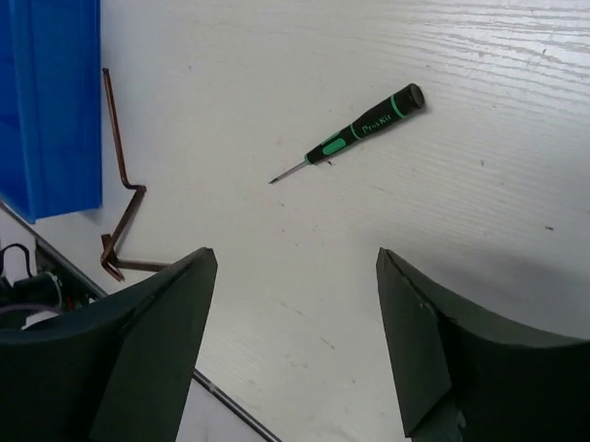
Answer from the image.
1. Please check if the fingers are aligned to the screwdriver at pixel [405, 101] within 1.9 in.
Nope
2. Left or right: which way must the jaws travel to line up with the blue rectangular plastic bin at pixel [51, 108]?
Left
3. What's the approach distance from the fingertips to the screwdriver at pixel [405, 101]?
Approximately 11.8 cm
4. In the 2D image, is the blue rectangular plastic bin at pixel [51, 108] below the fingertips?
Nope
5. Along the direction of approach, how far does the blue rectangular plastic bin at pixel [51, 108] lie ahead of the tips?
Approximately 27.9 cm
